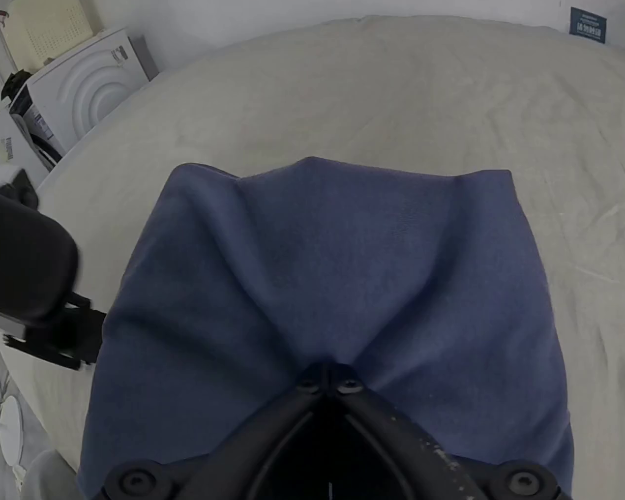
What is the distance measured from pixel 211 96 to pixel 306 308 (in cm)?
42.9

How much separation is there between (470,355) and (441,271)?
0.134 ft

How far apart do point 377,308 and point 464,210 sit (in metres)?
0.072

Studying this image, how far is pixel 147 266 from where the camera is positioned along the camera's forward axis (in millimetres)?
147

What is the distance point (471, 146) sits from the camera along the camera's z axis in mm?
182

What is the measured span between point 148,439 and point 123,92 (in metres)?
1.370

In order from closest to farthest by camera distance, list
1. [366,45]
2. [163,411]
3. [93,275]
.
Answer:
[163,411], [93,275], [366,45]

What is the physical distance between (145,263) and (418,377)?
15.5cm

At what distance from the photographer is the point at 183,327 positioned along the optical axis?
0.128m

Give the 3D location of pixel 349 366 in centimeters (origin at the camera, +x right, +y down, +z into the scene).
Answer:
(1.5, 4.8, 10.9)

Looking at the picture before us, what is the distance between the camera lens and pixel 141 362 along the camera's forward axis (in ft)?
0.390

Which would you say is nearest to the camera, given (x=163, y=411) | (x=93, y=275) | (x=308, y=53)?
(x=163, y=411)

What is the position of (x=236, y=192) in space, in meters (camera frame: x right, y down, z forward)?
(-0.046, -0.034, 0.163)

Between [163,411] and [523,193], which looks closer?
[163,411]

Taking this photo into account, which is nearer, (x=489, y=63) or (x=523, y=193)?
(x=523, y=193)

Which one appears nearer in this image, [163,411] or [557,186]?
[163,411]

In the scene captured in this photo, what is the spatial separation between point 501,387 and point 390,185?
116 millimetres

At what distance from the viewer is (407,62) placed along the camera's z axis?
31.4 cm

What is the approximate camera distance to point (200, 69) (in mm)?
641

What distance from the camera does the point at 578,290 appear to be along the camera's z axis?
0.101 meters

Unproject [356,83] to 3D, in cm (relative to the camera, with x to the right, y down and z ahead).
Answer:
(4.9, -19.9, 29.2)

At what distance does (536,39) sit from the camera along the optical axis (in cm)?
37.4

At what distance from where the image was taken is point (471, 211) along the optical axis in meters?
0.132
